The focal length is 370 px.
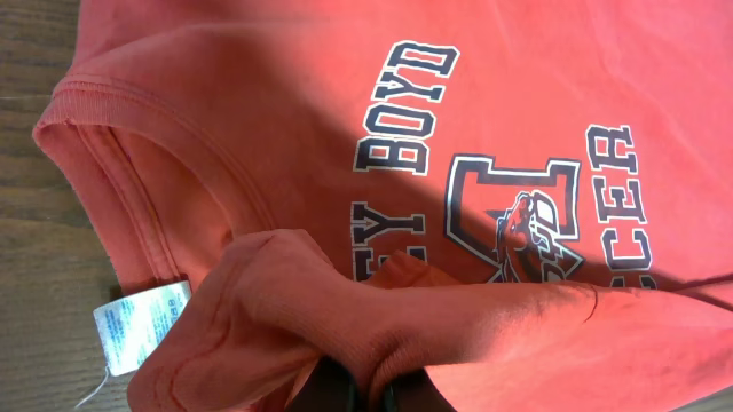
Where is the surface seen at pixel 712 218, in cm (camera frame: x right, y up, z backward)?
(29.1, -1.0, -31.2)

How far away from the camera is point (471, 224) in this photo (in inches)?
8.98

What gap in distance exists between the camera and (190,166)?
0.573 feet

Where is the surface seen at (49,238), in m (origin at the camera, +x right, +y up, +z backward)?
(-0.135, -0.014, -0.155)

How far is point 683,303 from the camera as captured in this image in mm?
270

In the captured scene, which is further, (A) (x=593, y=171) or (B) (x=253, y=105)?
(A) (x=593, y=171)

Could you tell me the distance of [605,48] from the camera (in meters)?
0.291

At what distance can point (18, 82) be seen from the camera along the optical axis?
15.8 centimetres

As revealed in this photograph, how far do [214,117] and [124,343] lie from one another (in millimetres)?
107

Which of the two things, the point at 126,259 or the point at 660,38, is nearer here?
the point at 126,259

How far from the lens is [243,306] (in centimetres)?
9.7

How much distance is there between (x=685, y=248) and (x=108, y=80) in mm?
402

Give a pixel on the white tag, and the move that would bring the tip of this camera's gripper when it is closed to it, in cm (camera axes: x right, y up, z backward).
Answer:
(139, 326), offset (-9.4, -1.6, -5.6)

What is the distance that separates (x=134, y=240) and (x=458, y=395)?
18.2cm

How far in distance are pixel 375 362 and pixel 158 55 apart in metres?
0.173

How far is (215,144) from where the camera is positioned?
0.180 m

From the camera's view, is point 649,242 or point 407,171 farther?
point 649,242

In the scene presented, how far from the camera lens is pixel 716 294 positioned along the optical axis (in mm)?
292
